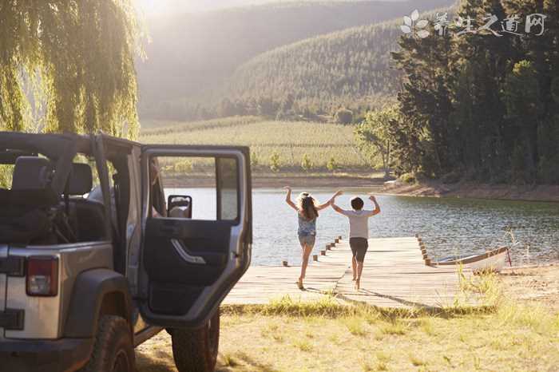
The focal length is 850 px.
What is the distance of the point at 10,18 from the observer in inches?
454

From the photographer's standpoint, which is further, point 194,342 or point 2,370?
point 194,342

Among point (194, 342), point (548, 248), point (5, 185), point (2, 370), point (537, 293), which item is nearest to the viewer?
point (2, 370)

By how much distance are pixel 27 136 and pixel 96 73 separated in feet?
22.1

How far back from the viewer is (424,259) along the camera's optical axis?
56.3 ft

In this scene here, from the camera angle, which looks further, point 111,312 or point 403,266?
point 403,266

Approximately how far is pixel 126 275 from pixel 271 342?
375cm

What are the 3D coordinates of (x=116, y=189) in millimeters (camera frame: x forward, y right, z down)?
(6090, -1167, 26)

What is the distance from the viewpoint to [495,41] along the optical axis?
63344mm

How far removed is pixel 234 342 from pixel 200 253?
3686 mm

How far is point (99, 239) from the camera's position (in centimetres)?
548

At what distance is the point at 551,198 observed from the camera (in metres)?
61.4

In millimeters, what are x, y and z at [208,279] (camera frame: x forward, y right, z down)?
(5809, -489, 637)

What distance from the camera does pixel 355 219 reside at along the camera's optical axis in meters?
13.0

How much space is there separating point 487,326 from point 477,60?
58895 mm

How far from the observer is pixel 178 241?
5844mm

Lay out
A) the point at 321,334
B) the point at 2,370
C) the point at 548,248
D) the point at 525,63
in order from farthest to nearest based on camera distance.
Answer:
the point at 525,63 > the point at 548,248 > the point at 321,334 > the point at 2,370

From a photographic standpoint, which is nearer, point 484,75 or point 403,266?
point 403,266

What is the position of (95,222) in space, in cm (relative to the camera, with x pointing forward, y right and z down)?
(553, -120, 24)

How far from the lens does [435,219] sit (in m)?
48.1

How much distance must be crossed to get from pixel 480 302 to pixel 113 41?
627 cm

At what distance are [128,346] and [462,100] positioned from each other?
64449mm

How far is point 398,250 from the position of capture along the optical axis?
845 inches
